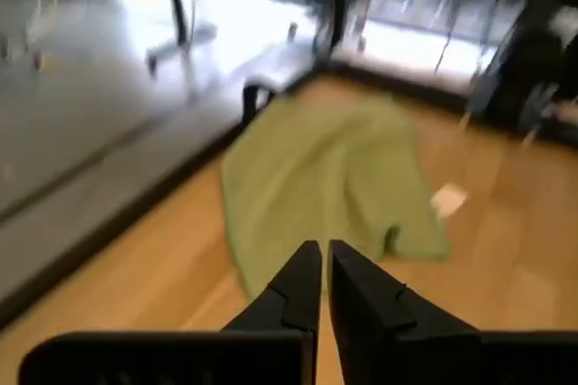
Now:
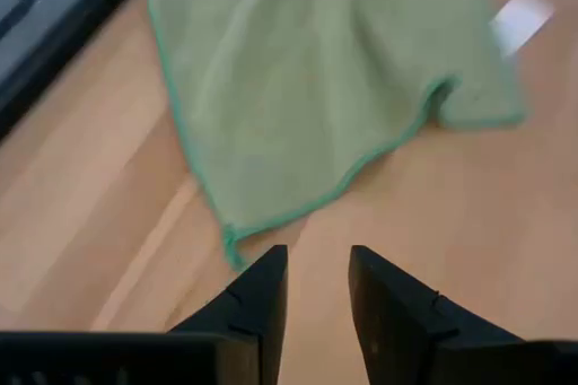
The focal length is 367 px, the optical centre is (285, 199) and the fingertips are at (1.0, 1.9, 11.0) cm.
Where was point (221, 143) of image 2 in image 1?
[256, 252]
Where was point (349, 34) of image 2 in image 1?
[340, 195]
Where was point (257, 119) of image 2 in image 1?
[280, 239]
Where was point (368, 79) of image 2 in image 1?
[350, 222]
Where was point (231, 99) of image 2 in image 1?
[265, 227]
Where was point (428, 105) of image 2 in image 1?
[385, 239]
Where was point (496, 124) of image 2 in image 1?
[430, 257]
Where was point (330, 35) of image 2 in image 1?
[329, 196]
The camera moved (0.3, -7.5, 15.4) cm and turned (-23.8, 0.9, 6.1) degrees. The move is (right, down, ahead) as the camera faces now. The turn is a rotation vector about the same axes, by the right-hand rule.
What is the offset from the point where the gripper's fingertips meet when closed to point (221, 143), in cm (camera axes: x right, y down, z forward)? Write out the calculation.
In image 1: (256, 252)
Lens distortion: small
Without the rotation = (256, 252) rotated by (23.8, -0.9, -6.1) degrees = (247, 100)
Parallax in y = 100 − 143 = -43 px
Pixels from centre = 100 − 199 = -99 px
Depth = (focal length × move down − pixels from centre × move ahead) ÷ parallax = (367 × (-7.5) − (-99) × 15.4) ÷ (-43) = (-2752.5 − (-1524.6)) ÷ (-43) = -1227.9 ÷ (-43) = 28.6 cm
Right of the camera = (x − centre x) × depth ÷ focal length = (221 − 285) × 28.6 ÷ 367 = -5.0 cm
Down from the camera = (y − centre y) × depth ÷ focal length = (143 − 199) × 28.6 ÷ 367 = -4.4 cm
From the fingertips = (right, down, depth) − fingertips = (-5.0, -4.4, 28.6) − (1.0, 1.9, 11.0) = (-6.0, -6.3, 17.6) cm
Between the fingers? no
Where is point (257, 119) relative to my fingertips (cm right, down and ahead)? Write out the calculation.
In image 1: (280, 239)
Lens distortion: small
Without the rotation = (280, 239) rotated by (23.8, -0.9, -6.1) degrees = (270, 84)
Parallax in y = 84 − 119 = -35 px
Pixels from centre = 84 − 199 = -115 px
Depth = (focal length × move down − pixels from centre × move ahead) ÷ parallax = (367 × (-7.5) − (-115) × 15.4) ÷ (-35) = (-2752.5 − (-1771)) ÷ (-35) = -981.5 ÷ (-35) = 28.0 cm
Right of the camera = (x − centre x) × depth ÷ focal length = (257 − 285) × 28.0 ÷ 367 = -2.1 cm
Down from the camera = (y − centre y) × depth ÷ focal length = (119 − 199) × 28.0 ÷ 367 = -6.1 cm
From the fingertips = (right, down, depth) − fingertips = (-2.1, -6.1, 28.0) − (1.0, 1.9, 11.0) = (-3.1, -8.0, 17.0) cm
Between the fingers? no
